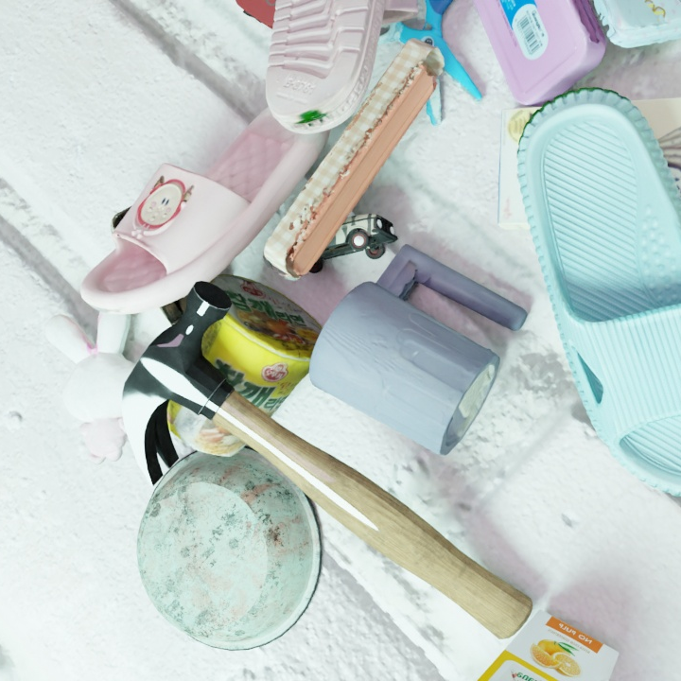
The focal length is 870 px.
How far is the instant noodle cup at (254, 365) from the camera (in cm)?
62.9
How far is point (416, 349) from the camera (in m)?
0.56
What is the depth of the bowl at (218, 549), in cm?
65.4
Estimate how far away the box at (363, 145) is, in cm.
59.2
